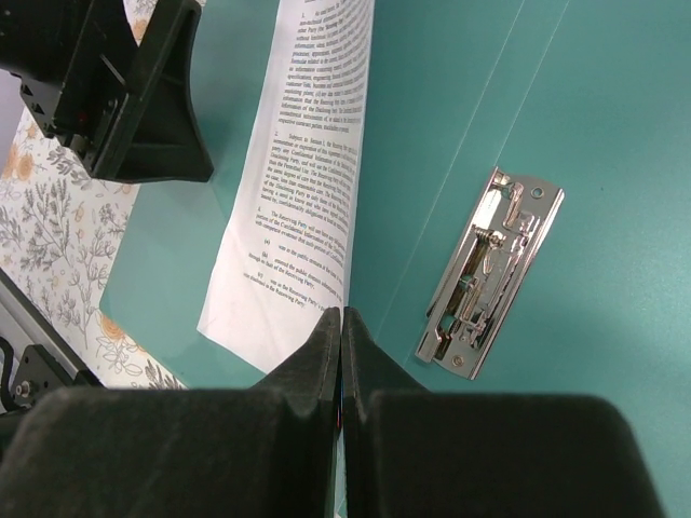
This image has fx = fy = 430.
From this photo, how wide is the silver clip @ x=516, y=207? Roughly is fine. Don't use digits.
Thirty-three millimetres.
